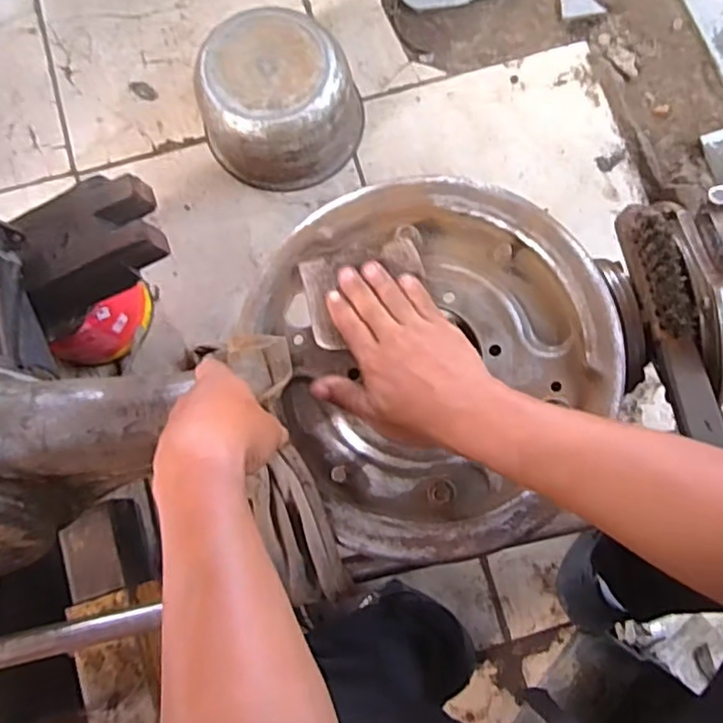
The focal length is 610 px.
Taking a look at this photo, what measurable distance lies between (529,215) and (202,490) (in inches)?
12.53

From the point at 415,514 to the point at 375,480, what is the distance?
0.139 feet

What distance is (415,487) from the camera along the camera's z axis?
46.9cm

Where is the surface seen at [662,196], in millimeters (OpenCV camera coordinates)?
(441, -241, 857)

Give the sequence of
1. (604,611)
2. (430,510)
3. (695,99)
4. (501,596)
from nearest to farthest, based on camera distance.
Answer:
1. (430,510)
2. (604,611)
3. (501,596)
4. (695,99)

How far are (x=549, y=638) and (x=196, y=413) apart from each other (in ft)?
1.946

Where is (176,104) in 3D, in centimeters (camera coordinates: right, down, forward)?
(-27.5, -38.6, 95.2)

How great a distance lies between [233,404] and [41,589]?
41.6 cm

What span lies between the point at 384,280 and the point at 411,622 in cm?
36.5

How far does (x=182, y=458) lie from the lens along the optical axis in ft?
1.190

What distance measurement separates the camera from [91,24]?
98.4 cm

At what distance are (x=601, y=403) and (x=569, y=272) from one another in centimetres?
10.4

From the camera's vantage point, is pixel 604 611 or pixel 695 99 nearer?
pixel 604 611

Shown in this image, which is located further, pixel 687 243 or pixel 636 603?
pixel 636 603

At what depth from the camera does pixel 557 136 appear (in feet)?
2.940

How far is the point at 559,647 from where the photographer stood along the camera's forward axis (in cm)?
74.4

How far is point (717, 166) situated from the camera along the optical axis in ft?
2.797

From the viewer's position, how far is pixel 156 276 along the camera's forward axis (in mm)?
886

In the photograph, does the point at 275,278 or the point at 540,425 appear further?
the point at 275,278

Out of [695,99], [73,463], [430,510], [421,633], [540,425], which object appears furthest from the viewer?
[695,99]

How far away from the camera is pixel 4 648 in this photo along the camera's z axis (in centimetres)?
46.4

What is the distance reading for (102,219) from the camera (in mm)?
685

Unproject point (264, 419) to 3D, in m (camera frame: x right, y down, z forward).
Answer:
(-0.062, 0.038, 0.406)
